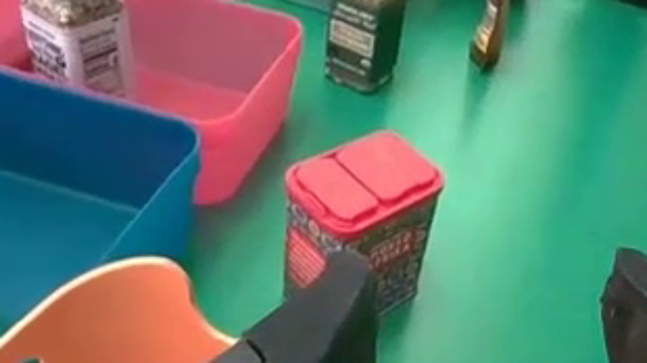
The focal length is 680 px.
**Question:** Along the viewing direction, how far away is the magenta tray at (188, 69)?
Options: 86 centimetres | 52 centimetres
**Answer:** 52 centimetres

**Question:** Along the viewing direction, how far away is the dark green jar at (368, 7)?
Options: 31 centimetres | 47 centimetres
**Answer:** 47 centimetres

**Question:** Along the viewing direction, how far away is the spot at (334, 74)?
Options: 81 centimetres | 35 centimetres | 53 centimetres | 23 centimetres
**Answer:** 53 centimetres

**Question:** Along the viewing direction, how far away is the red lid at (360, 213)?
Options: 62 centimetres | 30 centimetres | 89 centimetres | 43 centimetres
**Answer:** 30 centimetres

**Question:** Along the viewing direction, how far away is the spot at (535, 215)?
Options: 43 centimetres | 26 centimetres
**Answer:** 43 centimetres

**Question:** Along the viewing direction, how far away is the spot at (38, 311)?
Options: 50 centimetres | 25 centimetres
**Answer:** 25 centimetres

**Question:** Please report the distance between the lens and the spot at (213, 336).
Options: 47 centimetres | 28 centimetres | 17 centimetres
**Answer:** 28 centimetres

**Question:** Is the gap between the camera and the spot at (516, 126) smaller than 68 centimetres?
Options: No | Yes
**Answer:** Yes

